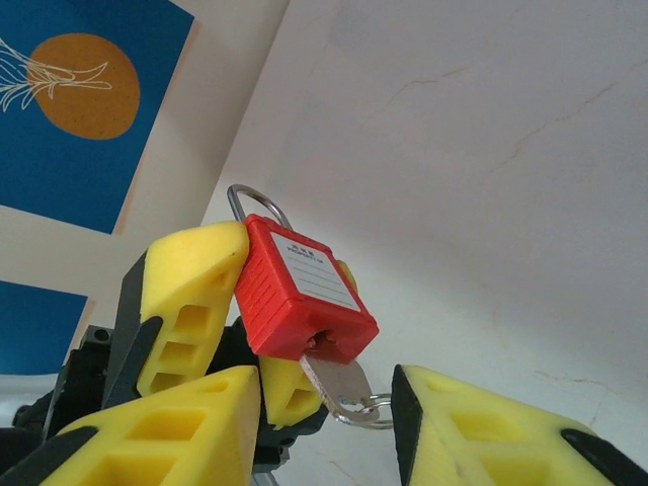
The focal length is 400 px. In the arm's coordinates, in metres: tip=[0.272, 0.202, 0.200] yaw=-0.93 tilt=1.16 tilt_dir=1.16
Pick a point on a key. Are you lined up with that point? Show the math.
Key: at (339, 383)
Spot straight below the gripper: (597, 414)
Offset right in the picture: about -0.012 m
Offset up in the picture: about 0.002 m
Picture right, in the arm's axes = (cos(yaw), sin(yaw)) = (cos(-0.93), sin(-0.93)) = (0.598, -0.802)
Picture up, in the arm's axes = (-sin(yaw), cos(yaw)) = (0.802, 0.598)
Move = offset right * picture right + offset up * picture up = -0.012 * (0.598, -0.802) + 0.002 * (0.802, 0.598) = (-0.006, 0.011) m
Goal = tip + move = (0.272, 0.202) + (-0.006, 0.011) = (0.266, 0.213) m
Distance to move = sqrt((-0.006)^2 + 0.011^2) = 0.013 m
Lined up (within 0.02 m)? 0.013 < 0.02, so yes
